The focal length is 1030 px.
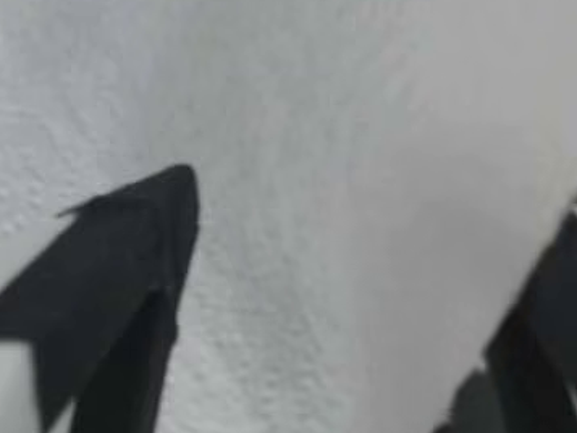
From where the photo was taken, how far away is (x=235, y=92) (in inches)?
7.82

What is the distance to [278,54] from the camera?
201 mm

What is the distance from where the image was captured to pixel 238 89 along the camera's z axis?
0.199 meters

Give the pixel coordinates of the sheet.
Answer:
[332, 37]

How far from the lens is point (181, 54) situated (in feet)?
0.660

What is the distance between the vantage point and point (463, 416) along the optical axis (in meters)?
0.205

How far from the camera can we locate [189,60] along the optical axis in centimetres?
20.1
